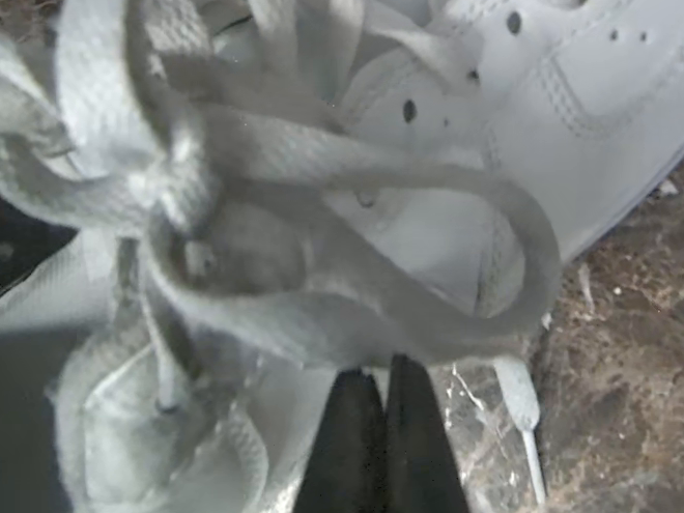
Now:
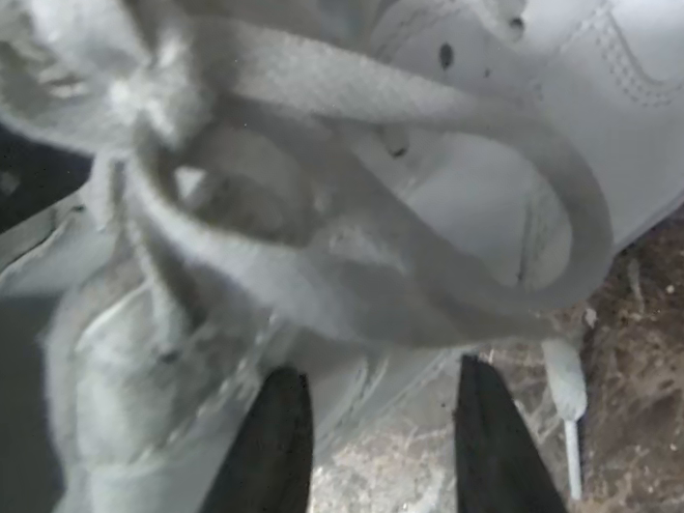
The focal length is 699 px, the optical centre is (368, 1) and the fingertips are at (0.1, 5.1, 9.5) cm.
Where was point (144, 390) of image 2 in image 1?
[149, 438]
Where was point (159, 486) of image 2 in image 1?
out of view
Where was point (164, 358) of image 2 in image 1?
[166, 410]
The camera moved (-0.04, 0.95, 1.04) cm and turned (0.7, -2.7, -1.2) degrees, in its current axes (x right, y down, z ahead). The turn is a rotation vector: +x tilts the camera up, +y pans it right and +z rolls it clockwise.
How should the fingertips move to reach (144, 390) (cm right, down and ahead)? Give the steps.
Match in image 1: (149, 438)
Lens distortion: small, but non-square pixels can throw off triangulation
Depth ≈ 8.4 cm
Right of the camera ≈ -2.7 cm
Down from the camera ≈ 4.4 cm
From the fingertips = (right, down, depth) - fingertips = (-2.7, 4.4, 8.4) - (0.1, 5.1, 9.5) = (-2.8, -0.7, -1.1) cm
If I closed now, would that point be between the fingertips? maybe
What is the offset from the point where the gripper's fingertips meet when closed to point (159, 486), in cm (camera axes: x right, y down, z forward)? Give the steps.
Match in image 1: out of view, so can't triangulate
Depth ≈ 8.8 cm
Right of the camera ≈ -2.6 cm
Down from the camera ≈ 5.7 cm
From the fingertips = (right, down, depth) - fingertips = (-2.6, 5.7, 8.8) - (0.1, 5.1, 9.5) = (-2.7, 0.6, -0.7) cm
If I closed now, would that point be between the fingertips? maybe
